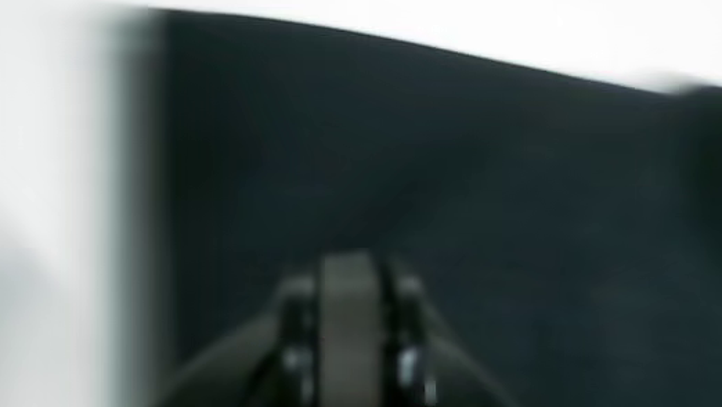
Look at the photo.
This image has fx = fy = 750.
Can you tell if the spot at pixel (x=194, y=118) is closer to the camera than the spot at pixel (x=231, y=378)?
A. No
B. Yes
A
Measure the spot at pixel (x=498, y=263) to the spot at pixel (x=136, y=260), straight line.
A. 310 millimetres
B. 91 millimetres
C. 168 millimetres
B
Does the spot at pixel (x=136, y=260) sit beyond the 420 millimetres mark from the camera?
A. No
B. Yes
A
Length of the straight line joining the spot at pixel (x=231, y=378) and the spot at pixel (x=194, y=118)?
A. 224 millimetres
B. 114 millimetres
B
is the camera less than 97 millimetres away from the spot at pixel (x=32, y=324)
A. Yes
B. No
B
